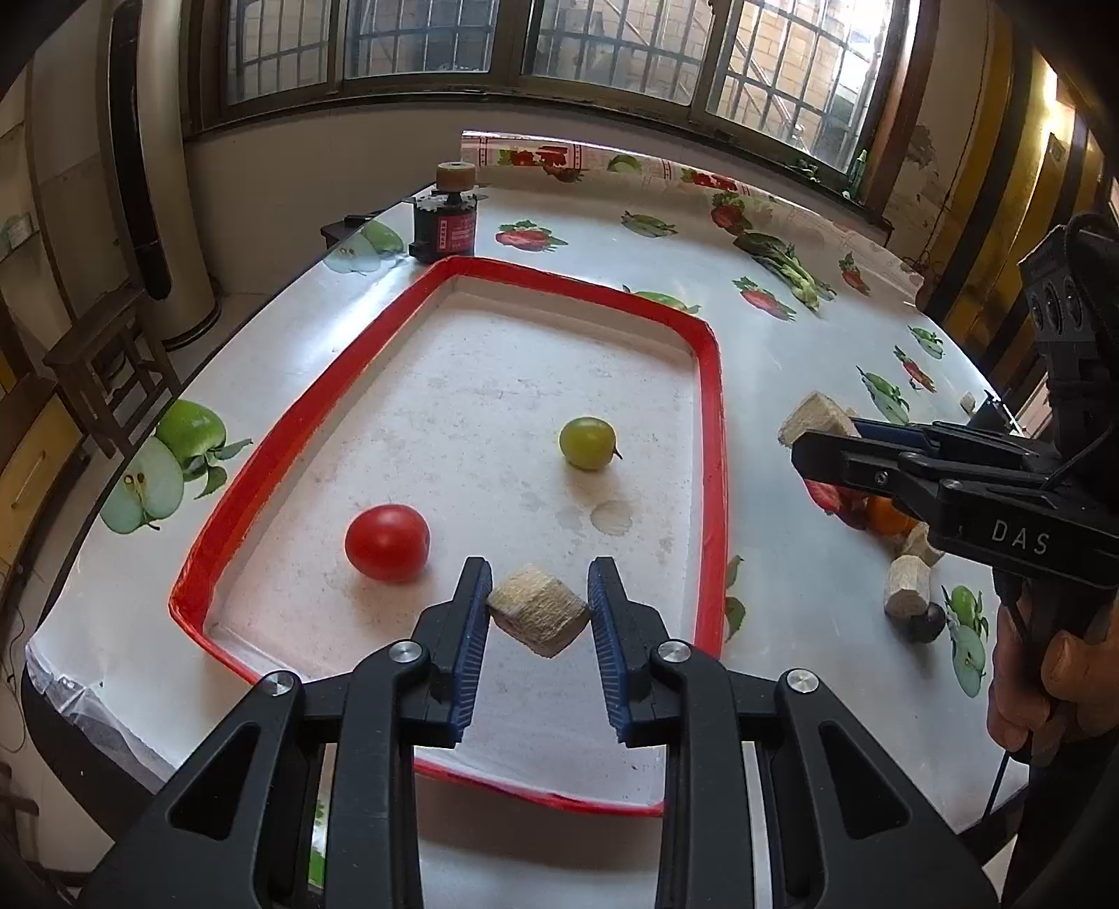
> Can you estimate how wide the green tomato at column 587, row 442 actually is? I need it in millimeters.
Approximately 28 mm.
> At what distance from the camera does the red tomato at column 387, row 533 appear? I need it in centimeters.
Approximately 15.3 cm.
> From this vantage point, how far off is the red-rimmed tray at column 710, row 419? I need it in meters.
Approximately 0.233 m.
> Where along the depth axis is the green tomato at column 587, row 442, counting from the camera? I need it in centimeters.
Approximately 20.5 cm.
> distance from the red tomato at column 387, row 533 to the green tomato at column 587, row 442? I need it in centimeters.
Approximately 10.2 cm.
